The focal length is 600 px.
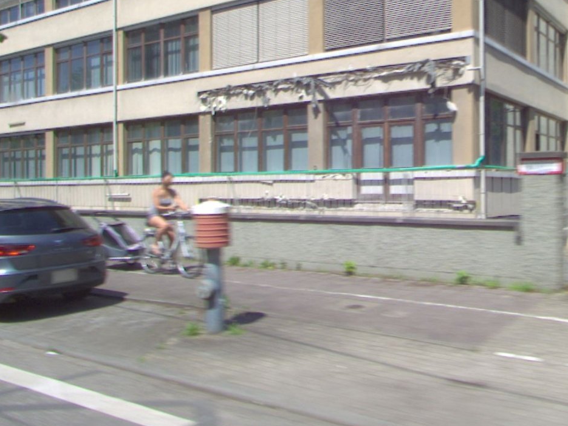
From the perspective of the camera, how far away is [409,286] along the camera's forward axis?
29.1ft

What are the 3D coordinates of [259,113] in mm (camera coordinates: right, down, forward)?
(-932, -3821, 24104)

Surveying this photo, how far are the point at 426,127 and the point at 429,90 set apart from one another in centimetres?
121

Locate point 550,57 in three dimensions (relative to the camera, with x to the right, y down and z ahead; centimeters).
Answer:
(1300, -730, 2726)

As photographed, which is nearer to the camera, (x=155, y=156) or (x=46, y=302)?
(x=46, y=302)

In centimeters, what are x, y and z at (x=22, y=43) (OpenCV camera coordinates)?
(-1399, -893, 3483)

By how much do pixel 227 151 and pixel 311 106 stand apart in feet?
17.0

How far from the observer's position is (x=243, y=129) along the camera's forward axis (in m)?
25.0

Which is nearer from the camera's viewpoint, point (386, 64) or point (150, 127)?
point (386, 64)

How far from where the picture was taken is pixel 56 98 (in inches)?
1291

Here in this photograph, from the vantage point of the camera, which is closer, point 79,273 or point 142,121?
point 79,273

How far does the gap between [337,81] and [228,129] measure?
20.5 ft

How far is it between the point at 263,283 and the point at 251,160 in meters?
15.5

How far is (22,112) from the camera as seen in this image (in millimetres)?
34970

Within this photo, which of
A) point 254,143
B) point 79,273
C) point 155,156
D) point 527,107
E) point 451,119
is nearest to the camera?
point 79,273

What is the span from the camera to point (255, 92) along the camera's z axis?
2368 cm

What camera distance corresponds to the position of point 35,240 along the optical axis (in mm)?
8016

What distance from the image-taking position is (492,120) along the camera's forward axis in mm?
20327

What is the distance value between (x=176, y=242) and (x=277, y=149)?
13.9 m

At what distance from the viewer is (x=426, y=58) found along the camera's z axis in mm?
18837

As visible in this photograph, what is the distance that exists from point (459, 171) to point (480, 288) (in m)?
10.4

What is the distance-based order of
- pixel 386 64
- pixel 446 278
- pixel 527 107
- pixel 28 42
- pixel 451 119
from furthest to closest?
1. pixel 28 42
2. pixel 527 107
3. pixel 386 64
4. pixel 451 119
5. pixel 446 278

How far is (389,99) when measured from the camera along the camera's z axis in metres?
20.1
